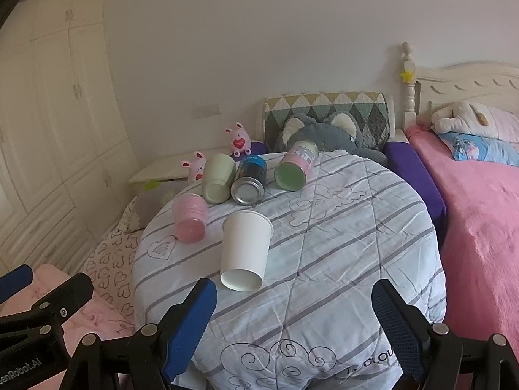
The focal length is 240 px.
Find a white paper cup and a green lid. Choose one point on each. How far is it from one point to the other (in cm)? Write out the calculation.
White paper cup: pixel (247, 230), depth ~ 29.7 cm
Green lid: pixel (289, 177), depth ~ 46.6 cm
Gap across the image ~ 11.2 cm
Depth gap = 46.6 - 29.7 = 16.9 cm
Straight-line distance = sqrt(gap across the image**2 + depth gap**2) = sqrt(11.2**2 + 16.9**2) = 20.3 cm
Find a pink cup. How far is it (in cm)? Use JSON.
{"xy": [188, 206], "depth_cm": 38.1}
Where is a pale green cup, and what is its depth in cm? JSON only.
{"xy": [220, 168], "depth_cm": 47.9}
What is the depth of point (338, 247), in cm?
33.0
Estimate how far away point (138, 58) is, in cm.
122.2
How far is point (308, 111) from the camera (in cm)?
113.9
